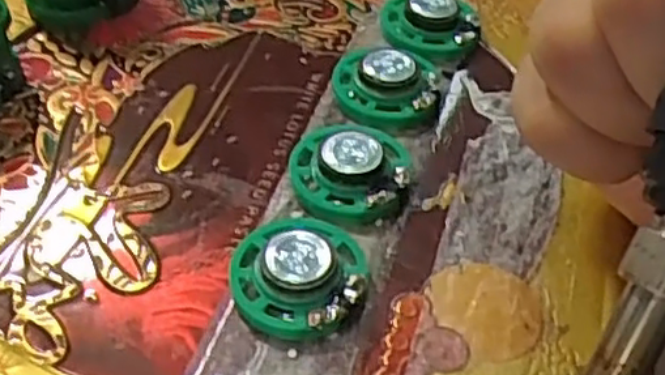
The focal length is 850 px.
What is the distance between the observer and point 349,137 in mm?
196

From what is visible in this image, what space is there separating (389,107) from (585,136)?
0.236 ft

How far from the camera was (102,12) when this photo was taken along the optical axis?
0.787ft

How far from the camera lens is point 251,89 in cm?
22.0

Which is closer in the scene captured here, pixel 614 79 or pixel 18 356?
pixel 614 79

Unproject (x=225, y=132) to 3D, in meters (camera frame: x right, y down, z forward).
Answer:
(-0.026, -0.013, 0.209)

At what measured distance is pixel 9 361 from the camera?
16.4 centimetres

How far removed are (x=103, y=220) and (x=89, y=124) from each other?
3.2 centimetres

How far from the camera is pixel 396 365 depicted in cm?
16.3

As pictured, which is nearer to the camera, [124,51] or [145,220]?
[145,220]

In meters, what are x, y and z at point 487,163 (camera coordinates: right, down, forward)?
(0.037, -0.006, 0.204)

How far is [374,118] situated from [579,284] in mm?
64

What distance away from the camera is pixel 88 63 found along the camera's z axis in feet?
0.745

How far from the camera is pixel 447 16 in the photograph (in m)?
0.237

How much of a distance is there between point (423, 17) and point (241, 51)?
0.051 m

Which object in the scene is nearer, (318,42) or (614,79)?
(614,79)

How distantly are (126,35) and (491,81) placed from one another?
101mm

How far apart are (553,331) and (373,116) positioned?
7.0cm

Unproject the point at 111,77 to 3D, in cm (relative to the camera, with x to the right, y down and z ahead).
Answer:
(-5.7, -2.9, 22.4)

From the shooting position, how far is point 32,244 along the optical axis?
7.22 inches

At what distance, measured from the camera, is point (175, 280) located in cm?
17.8

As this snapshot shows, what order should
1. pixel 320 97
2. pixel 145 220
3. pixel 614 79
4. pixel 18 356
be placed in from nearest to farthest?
1. pixel 614 79
2. pixel 18 356
3. pixel 145 220
4. pixel 320 97

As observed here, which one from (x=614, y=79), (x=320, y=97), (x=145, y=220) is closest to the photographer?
(x=614, y=79)
